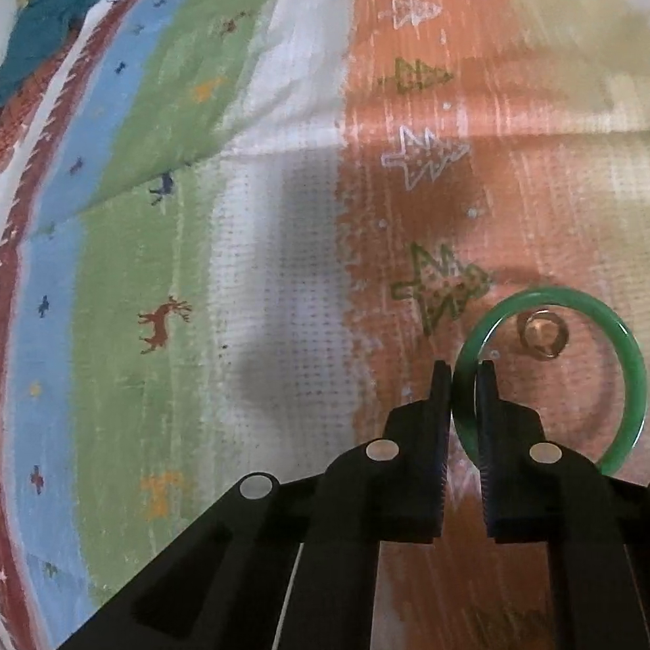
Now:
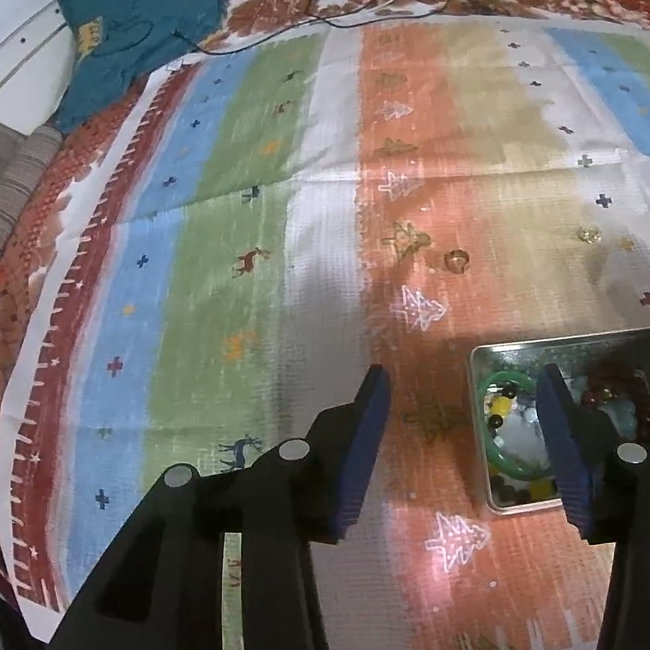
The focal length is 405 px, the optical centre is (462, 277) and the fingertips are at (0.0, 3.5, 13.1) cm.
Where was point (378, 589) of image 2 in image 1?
out of view
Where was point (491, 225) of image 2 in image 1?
[601, 244]
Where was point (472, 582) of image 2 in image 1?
out of view
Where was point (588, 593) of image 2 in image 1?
out of view
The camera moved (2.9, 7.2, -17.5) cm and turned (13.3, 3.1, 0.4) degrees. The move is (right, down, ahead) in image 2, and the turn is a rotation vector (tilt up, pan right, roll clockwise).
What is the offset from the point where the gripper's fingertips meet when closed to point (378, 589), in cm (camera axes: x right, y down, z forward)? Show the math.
In image 1: out of view, so can't triangulate
Depth ≈ 17.8 cm
Right of the camera ≈ -4.8 cm
Down from the camera ≈ 18.0 cm
Offset = (right, down, depth) - fingertips = (-4.8, 18.0, 17.8) - (0.0, 3.5, 13.1) = (-4.8, 14.5, 4.7) cm
Between the fingers? no
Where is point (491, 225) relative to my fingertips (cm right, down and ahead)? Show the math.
In image 1: (601, 244)
Lens distortion: small
With the camera's turn undone = (601, 244) rotated by (-13.3, -3.1, -0.4) degrees = (578, 337)
Shift in y = 337 - 225 = 112 px
Pixels from centre = 337 - 277 = 60 px
Depth = (focal length · move down - pixels from centre · move ahead) / shift = (405 · 7.2 - 60 · (-17.5)) / 112 = (2916 - (-1050)) / 112 = 3966 / 112 = 35.4 cm
Right of the camera = (x - centre x) · depth / focal length = (491 - 462) · 35.4 / 405 = 2.5 cm
Down from the camera = (y - centre y) · depth / focal length = (225 - 277) · 35.4 / 405 = -4.5 cm
Offset = (right, down, depth) - fingertips = (2.5, -4.5, 35.4) - (0.0, 3.5, 13.1) = (2.5, -8.0, 22.3) cm
Between the fingers? no
